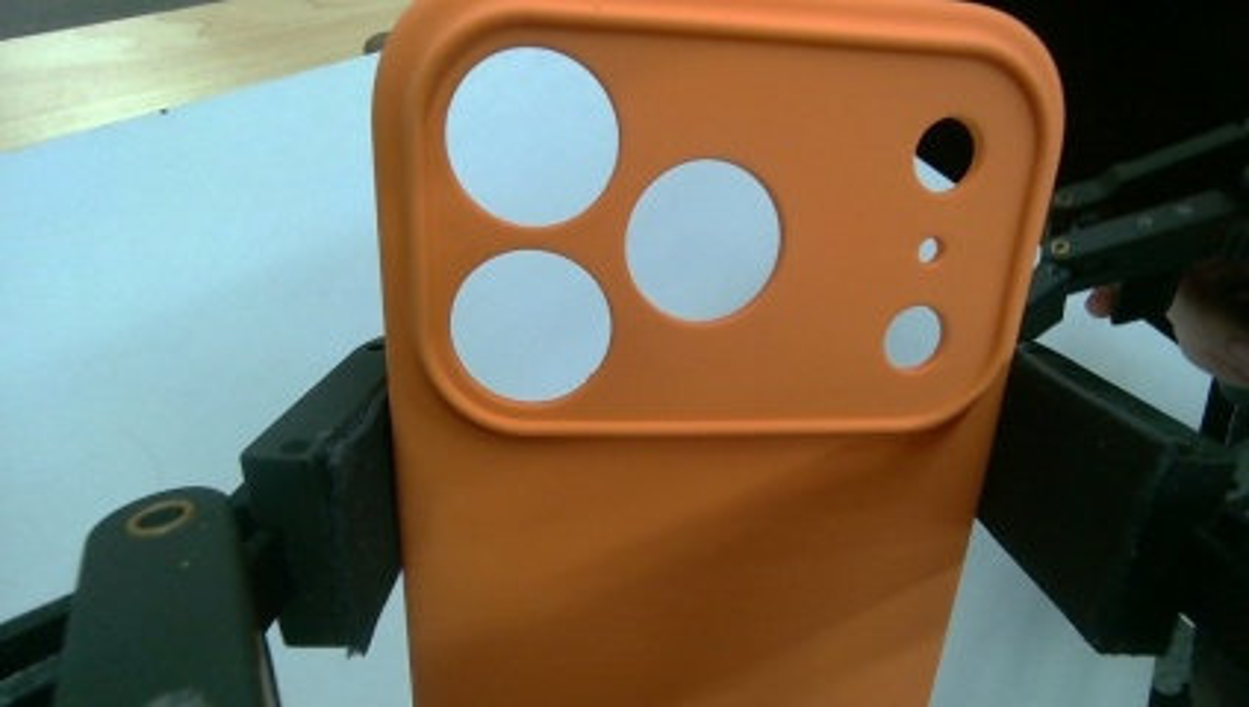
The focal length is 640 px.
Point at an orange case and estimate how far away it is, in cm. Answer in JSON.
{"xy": [687, 528], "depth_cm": 8.2}
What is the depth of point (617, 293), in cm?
7.2
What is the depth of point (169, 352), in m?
0.24
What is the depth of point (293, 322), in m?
0.26
